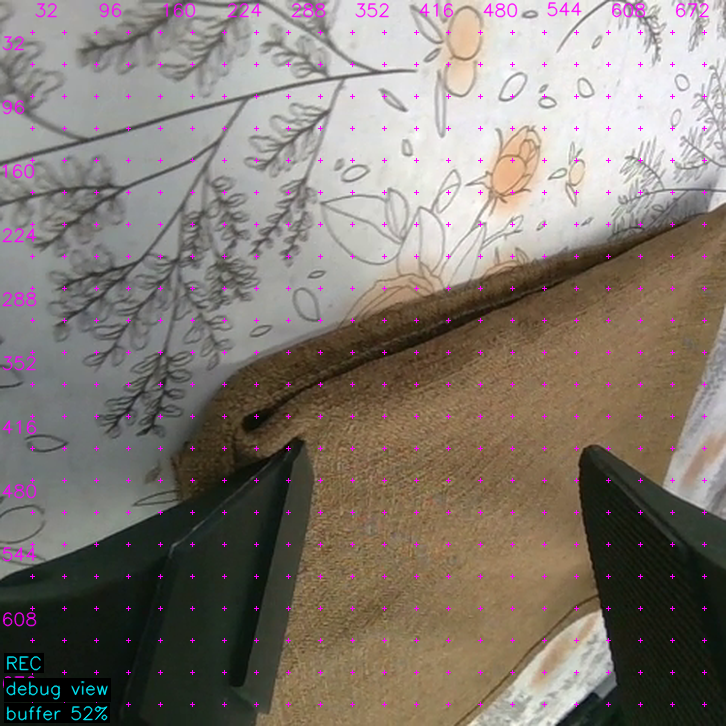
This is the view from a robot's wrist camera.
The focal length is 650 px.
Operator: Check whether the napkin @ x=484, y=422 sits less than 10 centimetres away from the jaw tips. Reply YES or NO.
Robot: YES
